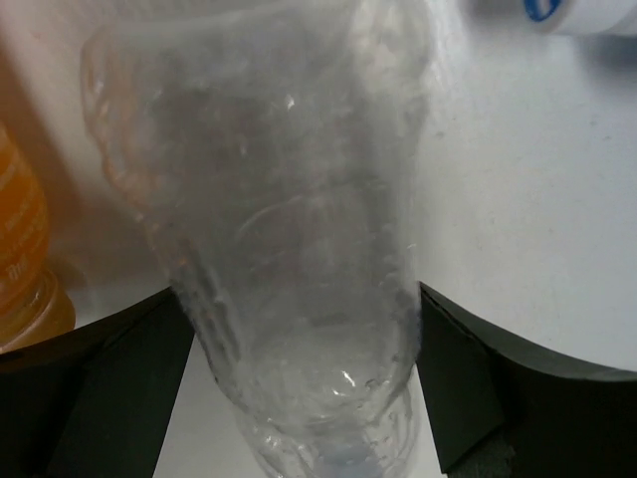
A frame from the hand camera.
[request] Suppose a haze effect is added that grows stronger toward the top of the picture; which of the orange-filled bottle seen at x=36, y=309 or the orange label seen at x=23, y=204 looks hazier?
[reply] the orange label
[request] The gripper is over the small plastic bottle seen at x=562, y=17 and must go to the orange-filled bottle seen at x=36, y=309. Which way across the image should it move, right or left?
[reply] left
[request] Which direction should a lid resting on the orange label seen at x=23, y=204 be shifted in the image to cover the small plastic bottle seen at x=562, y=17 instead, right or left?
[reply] right
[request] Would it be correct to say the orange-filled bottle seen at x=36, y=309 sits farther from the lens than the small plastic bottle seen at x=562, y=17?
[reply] yes
